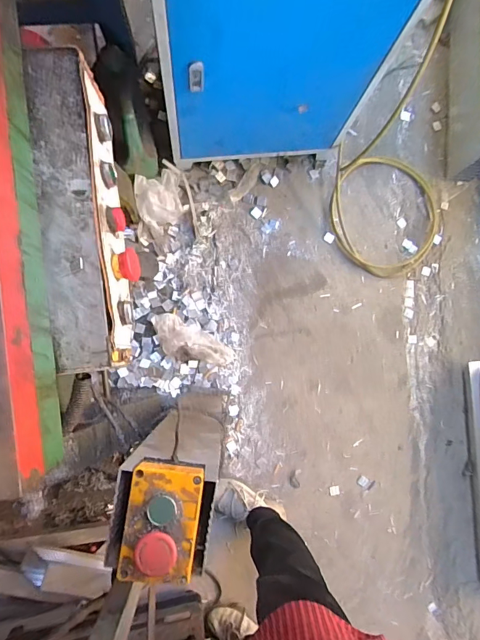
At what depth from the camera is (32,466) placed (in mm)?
346

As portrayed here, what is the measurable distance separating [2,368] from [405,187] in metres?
1.253

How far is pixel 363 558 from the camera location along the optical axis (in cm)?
115.0

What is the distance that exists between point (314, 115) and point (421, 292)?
0.619 m

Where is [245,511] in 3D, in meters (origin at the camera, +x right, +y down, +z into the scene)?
(0.017, 0.533, 1.066)

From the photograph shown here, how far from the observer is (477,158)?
1.160 meters

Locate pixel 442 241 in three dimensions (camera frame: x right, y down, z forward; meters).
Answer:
(0.640, -0.245, 1.270)

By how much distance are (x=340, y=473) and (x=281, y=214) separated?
2.630 feet

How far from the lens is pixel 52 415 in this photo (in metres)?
0.392

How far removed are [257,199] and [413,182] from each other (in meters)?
0.492

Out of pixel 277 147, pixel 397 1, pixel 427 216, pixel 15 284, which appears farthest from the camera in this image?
pixel 427 216

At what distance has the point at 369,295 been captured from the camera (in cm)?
123.0

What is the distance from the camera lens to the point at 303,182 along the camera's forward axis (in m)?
1.247

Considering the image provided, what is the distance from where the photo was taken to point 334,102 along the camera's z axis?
96.2cm

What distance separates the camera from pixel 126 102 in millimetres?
916

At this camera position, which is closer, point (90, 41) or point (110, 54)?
point (110, 54)

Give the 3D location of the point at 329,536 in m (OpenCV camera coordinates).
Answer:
(0.272, 0.659, 1.157)

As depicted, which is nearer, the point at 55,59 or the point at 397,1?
the point at 55,59

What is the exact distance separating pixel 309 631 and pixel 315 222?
102.3cm

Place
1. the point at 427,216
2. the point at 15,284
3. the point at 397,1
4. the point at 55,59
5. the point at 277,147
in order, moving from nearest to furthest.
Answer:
1. the point at 15,284
2. the point at 55,59
3. the point at 397,1
4. the point at 277,147
5. the point at 427,216

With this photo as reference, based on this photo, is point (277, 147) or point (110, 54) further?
point (277, 147)

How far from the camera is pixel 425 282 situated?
49.50 inches

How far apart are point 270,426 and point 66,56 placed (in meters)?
0.967
